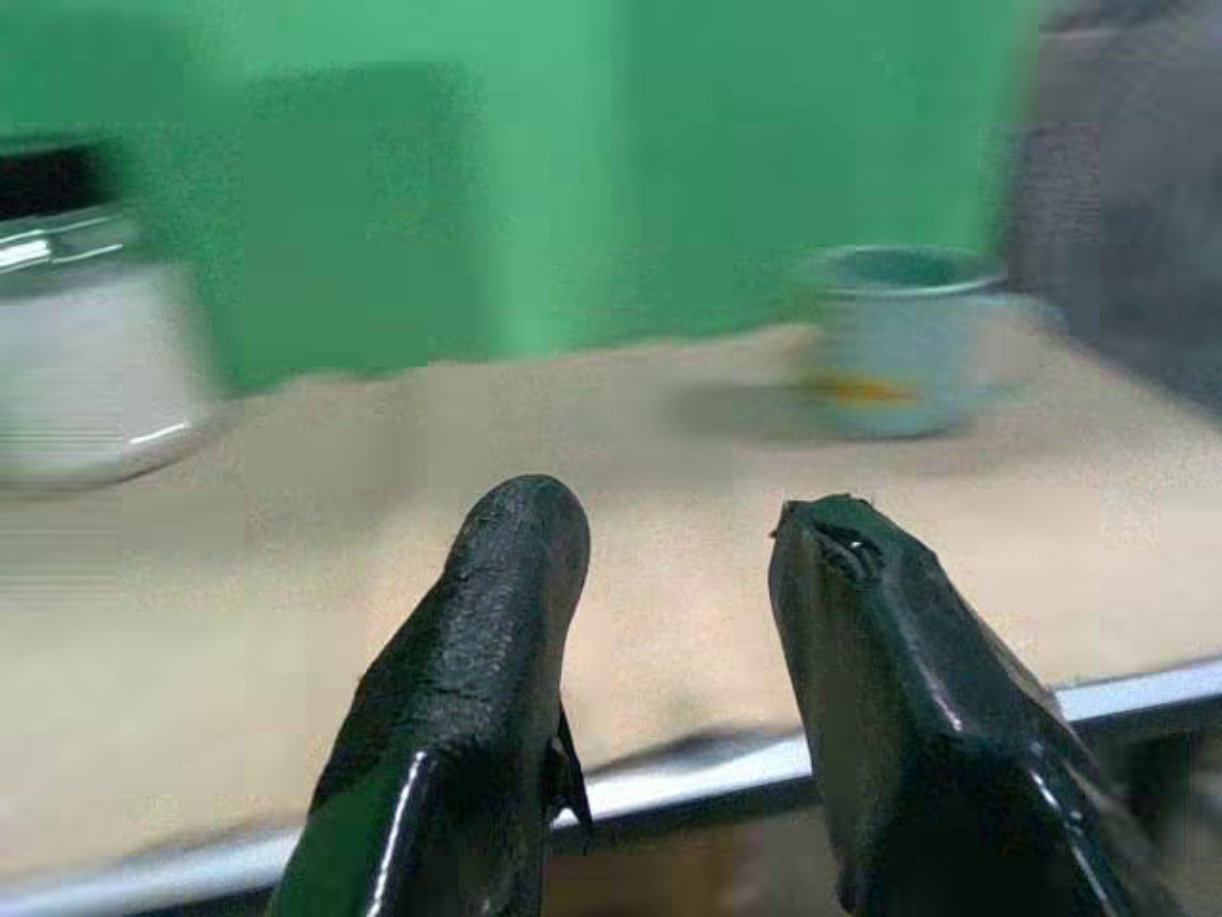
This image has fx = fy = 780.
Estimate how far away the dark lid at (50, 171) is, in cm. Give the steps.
Actual size ≈ 3.2 cm
Opposite edges: (47, 141), (56, 215)
Size in the image = √((56 - 47)² + (215 - 141)²) = 75 px
Depth = focal length · actual size / size in the image = 780 · 3.2 / 75 = 33.3 cm
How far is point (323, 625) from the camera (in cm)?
29.6
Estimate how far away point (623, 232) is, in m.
0.491
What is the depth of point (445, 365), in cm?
51.2
